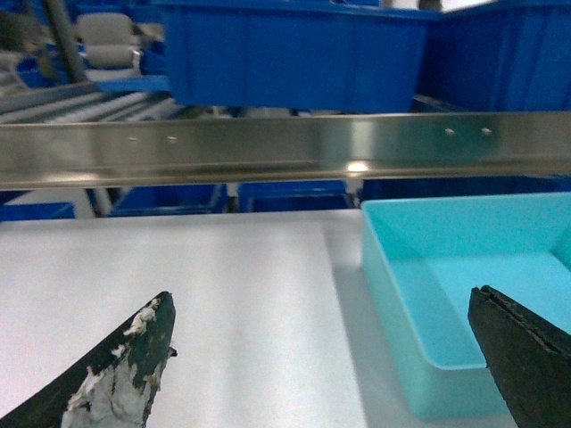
the turquoise bin sideways distance from gripper (centimeters): right by 19.2
